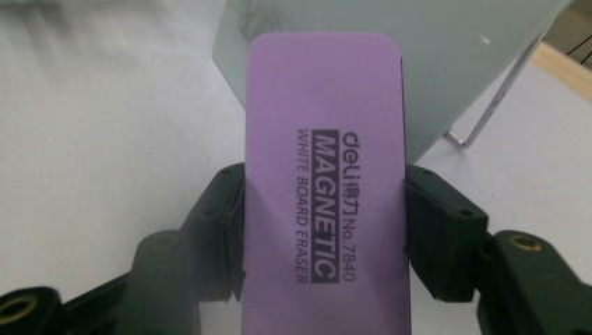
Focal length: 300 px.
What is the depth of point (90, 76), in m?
0.26
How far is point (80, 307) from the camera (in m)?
0.06
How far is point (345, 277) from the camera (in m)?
0.08
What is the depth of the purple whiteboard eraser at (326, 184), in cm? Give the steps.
Real size ≈ 4.4 cm
Endpoints: (246, 184), (402, 184)
Size in pixels = 402 - 246 = 156 px
Depth = focal length · real size / size in pixels = 300 · 4.4 / 156 = 8.5 cm
